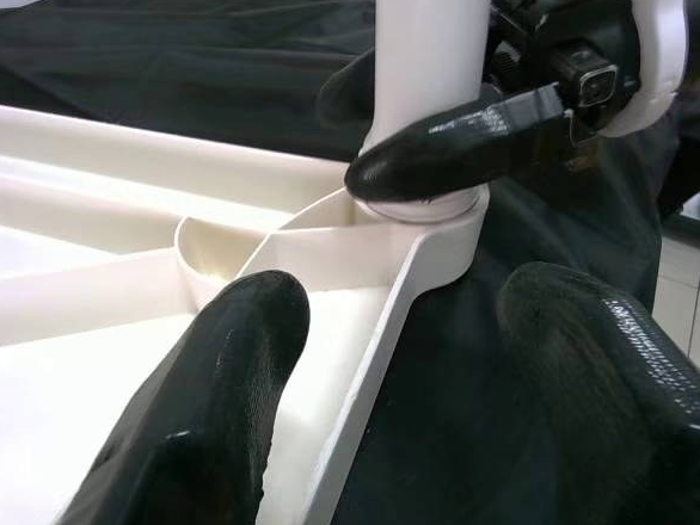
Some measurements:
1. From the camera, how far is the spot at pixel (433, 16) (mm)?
About 141 millimetres
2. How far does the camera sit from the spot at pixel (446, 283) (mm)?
About 214 millimetres
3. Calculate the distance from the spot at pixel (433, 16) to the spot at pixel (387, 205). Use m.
About 0.066 metres
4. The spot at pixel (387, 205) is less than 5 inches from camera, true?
No
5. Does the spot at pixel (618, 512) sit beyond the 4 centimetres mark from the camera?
Yes
